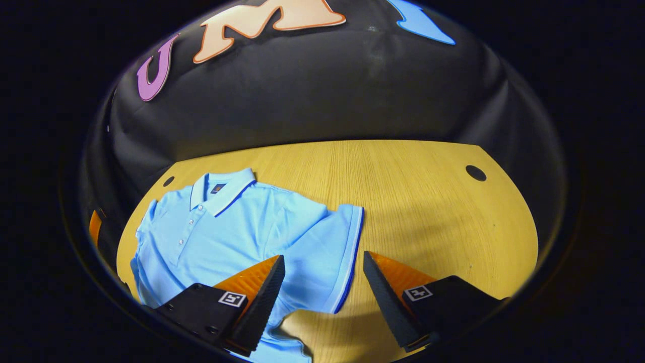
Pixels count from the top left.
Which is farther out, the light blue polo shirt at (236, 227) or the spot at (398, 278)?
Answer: light blue polo shirt at (236, 227)
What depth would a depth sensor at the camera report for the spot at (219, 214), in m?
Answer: 0.241
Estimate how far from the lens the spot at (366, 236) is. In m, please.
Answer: 0.181
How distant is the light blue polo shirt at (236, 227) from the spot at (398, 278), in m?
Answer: 0.226
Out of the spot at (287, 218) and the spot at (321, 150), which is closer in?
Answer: spot at (287, 218)
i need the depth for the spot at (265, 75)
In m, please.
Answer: 0.253
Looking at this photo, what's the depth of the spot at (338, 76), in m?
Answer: 0.257
